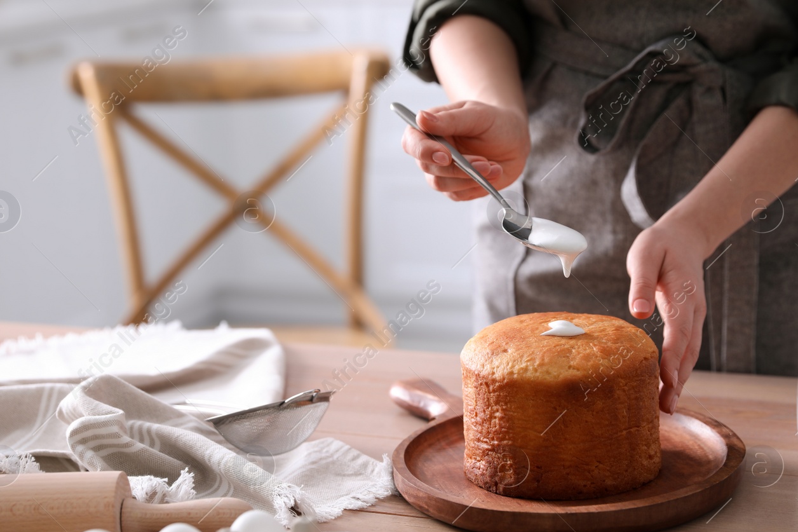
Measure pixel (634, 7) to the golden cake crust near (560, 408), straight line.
About 46.9 cm
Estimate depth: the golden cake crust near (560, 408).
About 99.7 cm
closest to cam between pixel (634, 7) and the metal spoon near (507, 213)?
The metal spoon near (507, 213)
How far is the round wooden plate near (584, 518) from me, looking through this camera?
About 94.9 cm
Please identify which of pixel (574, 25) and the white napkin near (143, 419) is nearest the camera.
The white napkin near (143, 419)
